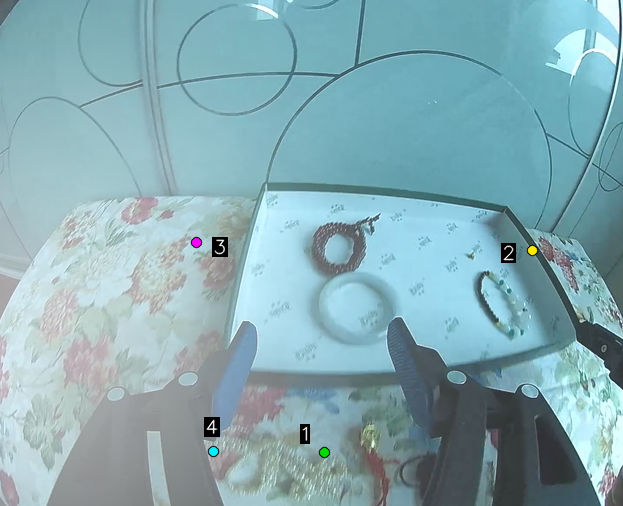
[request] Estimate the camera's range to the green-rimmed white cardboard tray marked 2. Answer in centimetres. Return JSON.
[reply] {"result_cm": 24.7}
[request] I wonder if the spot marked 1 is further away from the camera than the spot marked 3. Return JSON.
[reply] {"result": false}
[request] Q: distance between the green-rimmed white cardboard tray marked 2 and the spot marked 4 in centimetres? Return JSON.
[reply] {"result_cm": 38.4}
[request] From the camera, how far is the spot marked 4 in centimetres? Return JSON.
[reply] {"result_cm": 12.9}
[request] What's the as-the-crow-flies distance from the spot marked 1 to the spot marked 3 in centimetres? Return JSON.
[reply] {"result_cm": 23.2}
